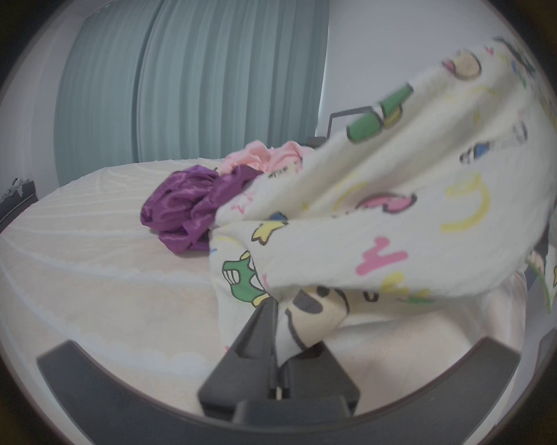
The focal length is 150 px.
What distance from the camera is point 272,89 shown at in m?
1.103

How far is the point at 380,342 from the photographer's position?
83mm

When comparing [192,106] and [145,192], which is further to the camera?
[192,106]

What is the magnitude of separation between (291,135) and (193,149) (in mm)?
967

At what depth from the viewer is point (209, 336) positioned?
8.6 centimetres

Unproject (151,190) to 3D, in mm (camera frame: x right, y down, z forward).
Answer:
(-338, -85, 327)

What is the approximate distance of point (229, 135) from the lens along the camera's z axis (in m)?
1.199

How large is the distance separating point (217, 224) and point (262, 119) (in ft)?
4.645

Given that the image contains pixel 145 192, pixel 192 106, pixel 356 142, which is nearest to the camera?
pixel 356 142

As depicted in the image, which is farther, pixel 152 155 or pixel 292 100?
pixel 292 100

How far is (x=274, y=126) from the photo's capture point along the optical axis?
1313mm

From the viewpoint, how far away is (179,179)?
0.192 meters

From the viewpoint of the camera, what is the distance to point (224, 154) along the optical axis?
4.140 feet

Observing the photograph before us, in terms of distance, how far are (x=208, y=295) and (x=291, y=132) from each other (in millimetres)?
1650

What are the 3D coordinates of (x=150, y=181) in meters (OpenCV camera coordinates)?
(-0.423, -0.137, 0.402)

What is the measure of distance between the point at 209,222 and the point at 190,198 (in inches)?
1.59

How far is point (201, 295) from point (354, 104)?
1.300 metres

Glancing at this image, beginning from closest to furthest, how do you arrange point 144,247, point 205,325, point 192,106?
point 205,325 → point 144,247 → point 192,106

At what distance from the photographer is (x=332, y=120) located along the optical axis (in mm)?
1063

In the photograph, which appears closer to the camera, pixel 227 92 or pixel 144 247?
pixel 144 247

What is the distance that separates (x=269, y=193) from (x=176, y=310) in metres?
0.120

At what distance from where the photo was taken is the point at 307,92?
1.209 meters

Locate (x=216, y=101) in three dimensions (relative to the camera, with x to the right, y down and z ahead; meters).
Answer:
(-0.525, -1.039, 1.030)
